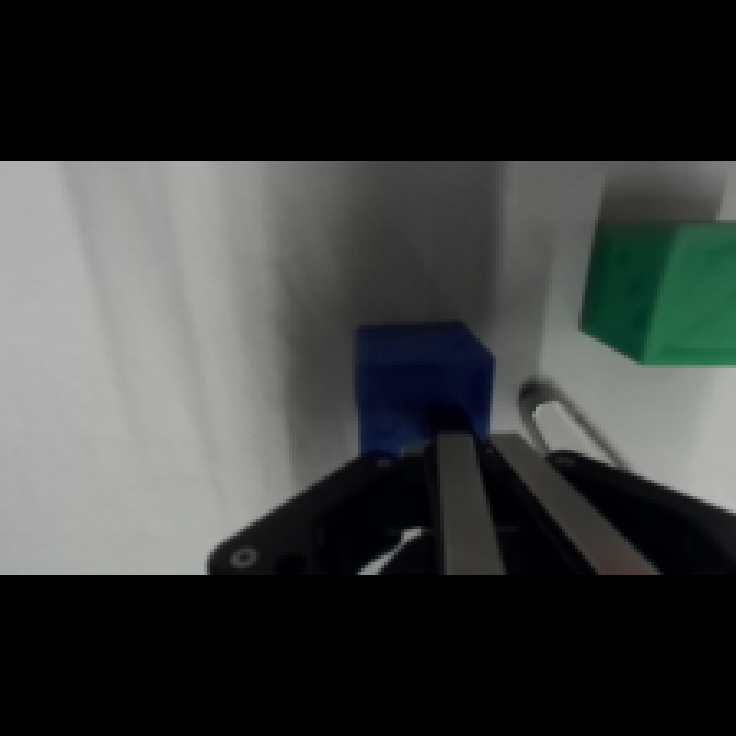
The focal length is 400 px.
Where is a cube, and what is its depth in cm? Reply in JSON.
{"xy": [422, 382], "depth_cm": 15.9}
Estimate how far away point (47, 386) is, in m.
0.210
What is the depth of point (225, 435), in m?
0.222
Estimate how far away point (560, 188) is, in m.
0.182
